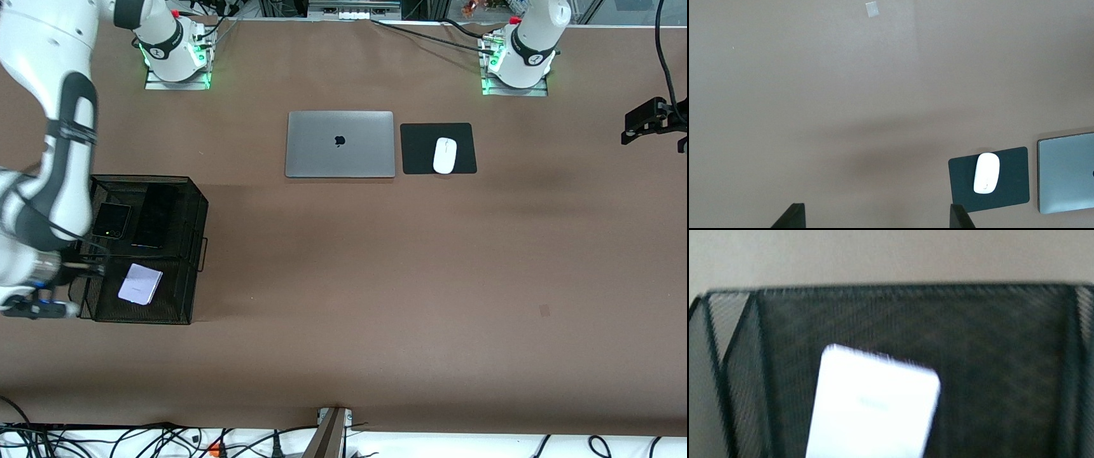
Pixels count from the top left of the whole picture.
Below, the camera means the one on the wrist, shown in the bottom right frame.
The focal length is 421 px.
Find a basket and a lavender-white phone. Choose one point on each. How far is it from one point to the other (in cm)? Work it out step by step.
Basket: at (1079, 415), depth ≈ 27.4 cm
Lavender-white phone: at (871, 422), depth ≈ 25.8 cm
Gap across the image ≈ 13.5 cm
Depth gap = 27.4 - 25.8 = 1.6 cm
Straight-line distance = sqrt(gap across the image^2 + depth gap^2) = sqrt(13.5^2 + 1.6^2) = 13.6 cm
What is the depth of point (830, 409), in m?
0.259
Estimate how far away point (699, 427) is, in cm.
25.6
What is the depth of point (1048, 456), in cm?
34.1
